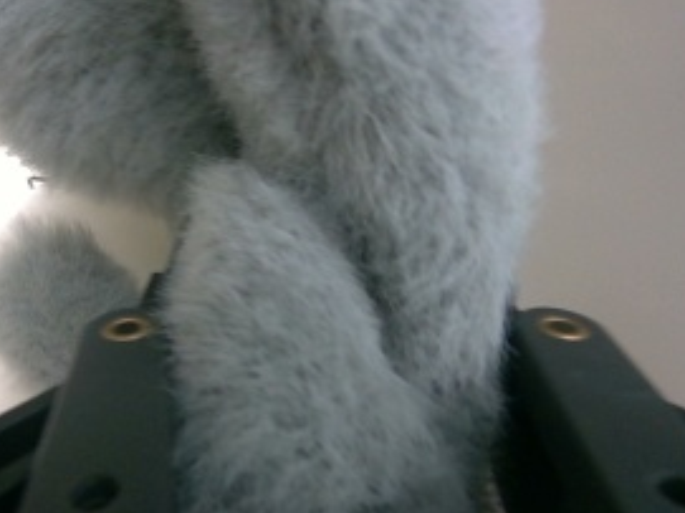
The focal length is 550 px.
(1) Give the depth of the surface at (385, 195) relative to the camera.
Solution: 7.1 cm.
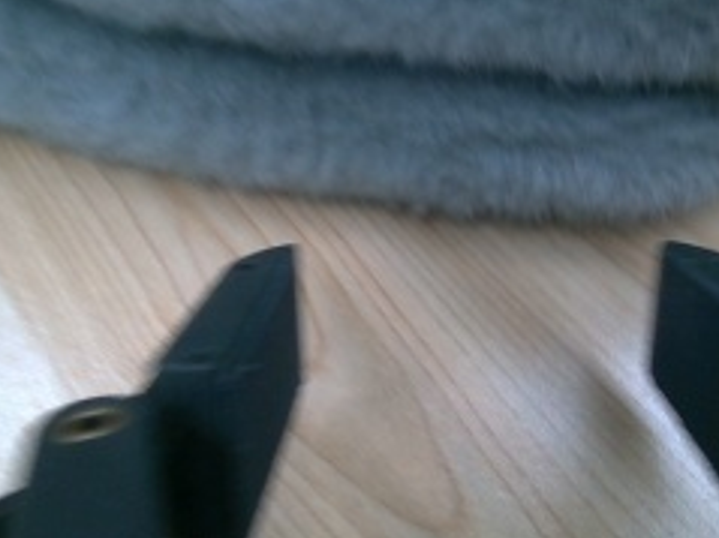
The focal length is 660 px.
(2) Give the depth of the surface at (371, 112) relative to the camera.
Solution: 11.7 cm.
